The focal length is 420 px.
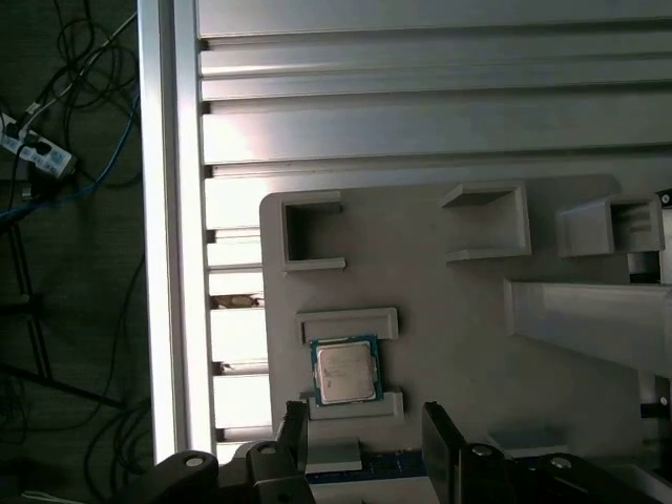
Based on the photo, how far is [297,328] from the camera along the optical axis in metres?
0.23

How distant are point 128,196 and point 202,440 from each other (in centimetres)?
100.5

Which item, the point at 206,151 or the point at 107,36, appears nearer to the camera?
the point at 206,151

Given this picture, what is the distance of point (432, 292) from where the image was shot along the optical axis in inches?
9.64

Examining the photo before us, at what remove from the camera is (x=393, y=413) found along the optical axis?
0.766 ft

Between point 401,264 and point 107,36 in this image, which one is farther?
point 107,36

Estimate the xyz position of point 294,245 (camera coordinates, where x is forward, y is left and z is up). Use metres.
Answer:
(0.230, 0.023, 0.007)

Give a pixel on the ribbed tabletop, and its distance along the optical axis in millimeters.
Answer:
(420, 105), 256 millimeters

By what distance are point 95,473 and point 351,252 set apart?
46.91 inches

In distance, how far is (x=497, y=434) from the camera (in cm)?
24.1

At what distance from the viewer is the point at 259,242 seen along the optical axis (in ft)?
0.83

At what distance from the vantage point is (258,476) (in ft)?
0.31

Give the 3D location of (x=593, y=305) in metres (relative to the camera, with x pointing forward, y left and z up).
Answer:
(0.163, -0.102, -0.019)

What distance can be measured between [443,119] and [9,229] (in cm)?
121.1

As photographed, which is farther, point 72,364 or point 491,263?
point 72,364

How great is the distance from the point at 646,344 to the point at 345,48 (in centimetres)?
22.2

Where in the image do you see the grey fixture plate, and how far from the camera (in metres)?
(441, 315), 0.245 metres

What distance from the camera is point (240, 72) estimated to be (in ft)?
0.84

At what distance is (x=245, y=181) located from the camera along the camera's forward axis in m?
0.25

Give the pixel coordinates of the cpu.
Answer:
(344, 370)
